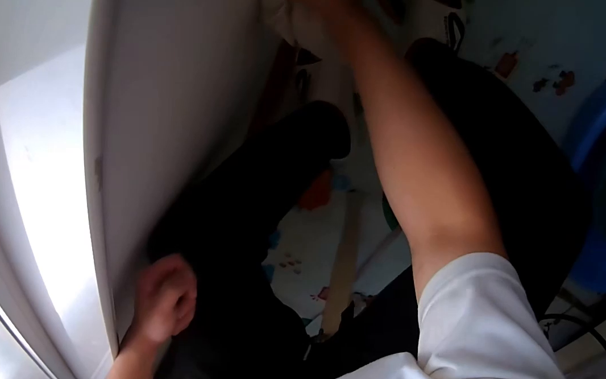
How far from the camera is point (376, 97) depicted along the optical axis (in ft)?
0.962

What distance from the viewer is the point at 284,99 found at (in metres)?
0.762

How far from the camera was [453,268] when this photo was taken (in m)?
0.220

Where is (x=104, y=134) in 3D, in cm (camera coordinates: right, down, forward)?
(-9.0, -2.7, 14.0)

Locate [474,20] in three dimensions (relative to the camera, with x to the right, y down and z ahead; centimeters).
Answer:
(34.0, -33.9, 57.0)

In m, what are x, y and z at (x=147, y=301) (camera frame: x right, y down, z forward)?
(-0.153, 0.109, 0.308)

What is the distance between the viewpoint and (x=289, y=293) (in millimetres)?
1117

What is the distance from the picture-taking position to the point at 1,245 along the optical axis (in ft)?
0.762

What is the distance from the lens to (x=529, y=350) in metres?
0.159

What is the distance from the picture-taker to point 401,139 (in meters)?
0.279

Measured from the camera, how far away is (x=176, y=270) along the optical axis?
1.060 feet

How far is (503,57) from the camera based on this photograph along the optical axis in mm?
582
